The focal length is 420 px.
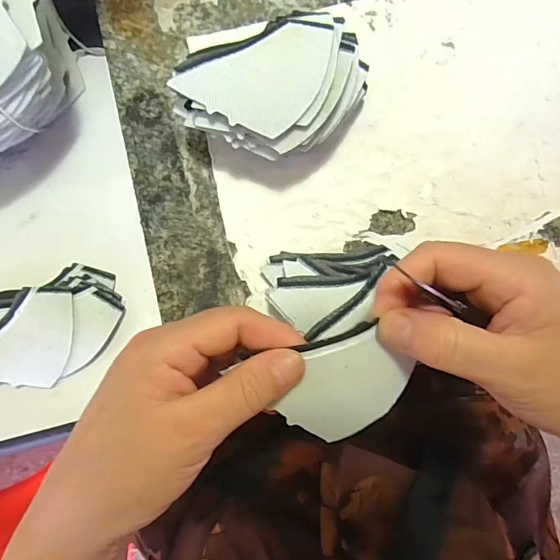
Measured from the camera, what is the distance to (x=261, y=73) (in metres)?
0.23

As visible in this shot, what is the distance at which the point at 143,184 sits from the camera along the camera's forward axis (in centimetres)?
28.3

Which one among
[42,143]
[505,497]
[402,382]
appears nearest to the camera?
[402,382]

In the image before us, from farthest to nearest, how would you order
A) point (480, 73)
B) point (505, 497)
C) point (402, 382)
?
1. point (505, 497)
2. point (480, 73)
3. point (402, 382)

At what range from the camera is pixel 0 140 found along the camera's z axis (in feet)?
0.86

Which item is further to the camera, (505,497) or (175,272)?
(505,497)

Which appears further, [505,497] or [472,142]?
[505,497]

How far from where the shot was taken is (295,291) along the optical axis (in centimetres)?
26.3

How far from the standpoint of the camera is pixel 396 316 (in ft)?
0.62

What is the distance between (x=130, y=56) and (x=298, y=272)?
0.604 feet

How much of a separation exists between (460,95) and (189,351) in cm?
24.7

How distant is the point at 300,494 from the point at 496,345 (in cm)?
27.0

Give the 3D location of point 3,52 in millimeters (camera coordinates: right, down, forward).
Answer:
(-154, -127, 235)

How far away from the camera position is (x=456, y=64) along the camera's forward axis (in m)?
0.28

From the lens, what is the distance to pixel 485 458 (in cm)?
38.7

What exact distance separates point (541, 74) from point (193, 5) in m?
0.24

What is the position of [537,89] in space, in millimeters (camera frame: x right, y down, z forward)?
(179, -132, 286)

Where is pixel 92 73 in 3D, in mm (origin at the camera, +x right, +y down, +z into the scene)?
(-140, -155, 314)

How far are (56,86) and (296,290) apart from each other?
0.21m

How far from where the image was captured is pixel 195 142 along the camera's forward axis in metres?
0.28

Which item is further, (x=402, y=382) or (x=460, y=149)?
(x=460, y=149)

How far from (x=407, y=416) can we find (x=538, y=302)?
0.28m

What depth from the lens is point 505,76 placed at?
11.15 inches
